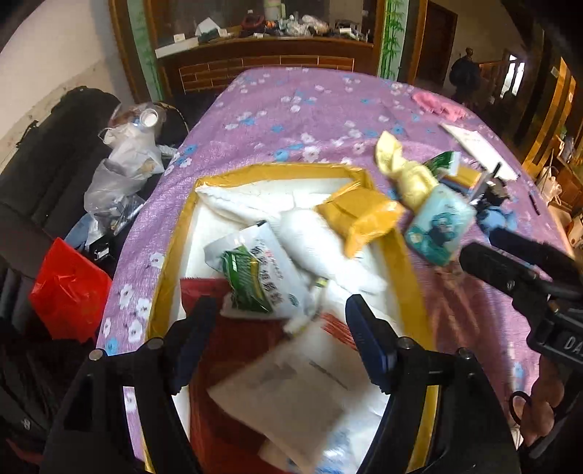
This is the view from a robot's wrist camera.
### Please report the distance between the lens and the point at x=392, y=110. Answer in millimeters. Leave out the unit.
393

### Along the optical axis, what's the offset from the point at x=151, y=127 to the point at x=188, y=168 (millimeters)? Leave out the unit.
-480

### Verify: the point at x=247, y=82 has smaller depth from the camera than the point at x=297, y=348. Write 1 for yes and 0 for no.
0

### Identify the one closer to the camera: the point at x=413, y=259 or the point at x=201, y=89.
point at x=413, y=259

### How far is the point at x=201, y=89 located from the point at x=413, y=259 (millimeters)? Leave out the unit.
1332

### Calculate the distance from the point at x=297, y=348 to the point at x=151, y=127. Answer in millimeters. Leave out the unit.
990

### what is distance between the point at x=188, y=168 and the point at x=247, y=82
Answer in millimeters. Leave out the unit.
370

